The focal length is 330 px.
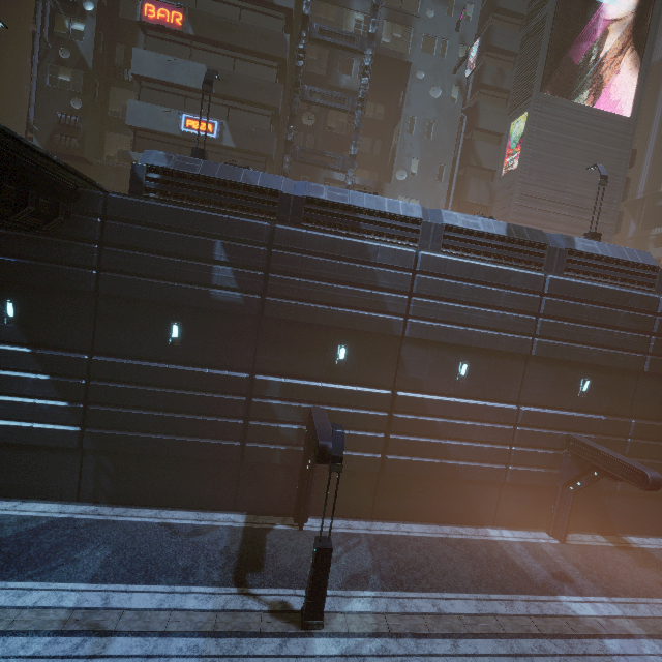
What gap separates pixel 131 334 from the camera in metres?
12.7

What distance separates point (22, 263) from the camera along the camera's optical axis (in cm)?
1177

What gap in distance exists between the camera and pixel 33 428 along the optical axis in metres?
12.4

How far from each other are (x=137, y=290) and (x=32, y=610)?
965 cm

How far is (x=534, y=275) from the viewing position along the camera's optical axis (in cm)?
1443

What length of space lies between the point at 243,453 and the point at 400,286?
9.43 metres

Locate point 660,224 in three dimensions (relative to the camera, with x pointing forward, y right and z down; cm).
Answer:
(4175, 4155, -1337)

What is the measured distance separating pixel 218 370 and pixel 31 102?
22.0 meters

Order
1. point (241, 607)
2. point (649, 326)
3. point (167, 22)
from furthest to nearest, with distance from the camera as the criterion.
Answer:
point (167, 22) > point (649, 326) > point (241, 607)

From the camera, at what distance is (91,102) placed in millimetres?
21484

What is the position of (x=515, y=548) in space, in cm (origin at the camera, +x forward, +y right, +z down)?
(1434, 800, 943)

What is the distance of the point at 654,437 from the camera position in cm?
1611

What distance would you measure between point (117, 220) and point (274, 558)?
44.3 ft

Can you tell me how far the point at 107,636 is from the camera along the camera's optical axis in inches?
333

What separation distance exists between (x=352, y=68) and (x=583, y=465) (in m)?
29.0

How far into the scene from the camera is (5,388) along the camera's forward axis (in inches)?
476

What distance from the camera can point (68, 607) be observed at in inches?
356

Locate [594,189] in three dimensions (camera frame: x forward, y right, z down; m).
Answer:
(26.45, 21.04, -11.28)

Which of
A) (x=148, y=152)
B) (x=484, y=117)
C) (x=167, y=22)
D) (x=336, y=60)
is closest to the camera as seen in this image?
(x=148, y=152)

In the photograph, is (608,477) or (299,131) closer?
(608,477)

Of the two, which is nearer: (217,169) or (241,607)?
(241,607)

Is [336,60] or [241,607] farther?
[336,60]

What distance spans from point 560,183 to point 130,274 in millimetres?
30425
